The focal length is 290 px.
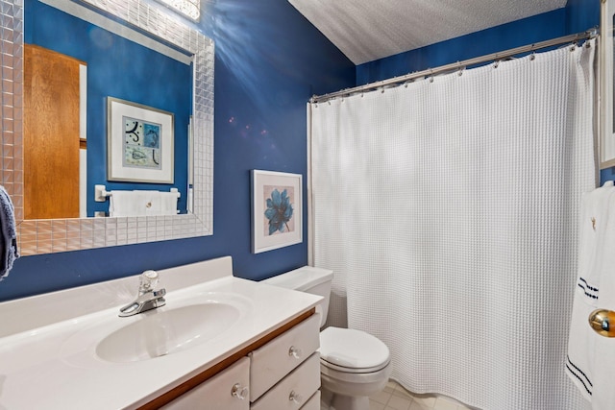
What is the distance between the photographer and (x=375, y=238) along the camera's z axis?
188 cm

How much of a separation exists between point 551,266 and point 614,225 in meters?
0.74

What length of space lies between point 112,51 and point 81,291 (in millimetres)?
841

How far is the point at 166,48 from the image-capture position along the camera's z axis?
121 centimetres

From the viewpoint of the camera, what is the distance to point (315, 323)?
1127 mm

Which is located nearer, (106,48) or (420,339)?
(106,48)

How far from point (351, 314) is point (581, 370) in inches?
47.1

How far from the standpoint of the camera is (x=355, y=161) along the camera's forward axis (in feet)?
6.40

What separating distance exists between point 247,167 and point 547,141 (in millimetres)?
1486

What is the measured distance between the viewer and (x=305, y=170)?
6.83ft

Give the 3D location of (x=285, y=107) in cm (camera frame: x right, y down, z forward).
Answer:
(-14, -63, 187)

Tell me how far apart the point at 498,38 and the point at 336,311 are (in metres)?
2.25

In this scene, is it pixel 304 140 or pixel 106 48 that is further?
pixel 304 140

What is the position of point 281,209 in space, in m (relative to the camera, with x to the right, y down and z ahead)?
(-0.16, 0.03, 1.81)

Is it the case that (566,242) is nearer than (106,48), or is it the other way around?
(106,48)

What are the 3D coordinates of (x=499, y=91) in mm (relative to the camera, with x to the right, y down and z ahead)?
(981, -580, 1490)

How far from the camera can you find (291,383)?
1.00m

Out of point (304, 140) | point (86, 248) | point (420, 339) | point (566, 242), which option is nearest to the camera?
point (86, 248)

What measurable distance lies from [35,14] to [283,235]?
4.61 feet

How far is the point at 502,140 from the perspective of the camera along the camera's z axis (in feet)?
4.90

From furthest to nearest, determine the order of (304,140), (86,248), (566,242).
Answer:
(304,140) > (566,242) > (86,248)

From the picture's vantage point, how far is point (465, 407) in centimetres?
167

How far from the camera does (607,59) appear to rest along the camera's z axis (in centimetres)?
108
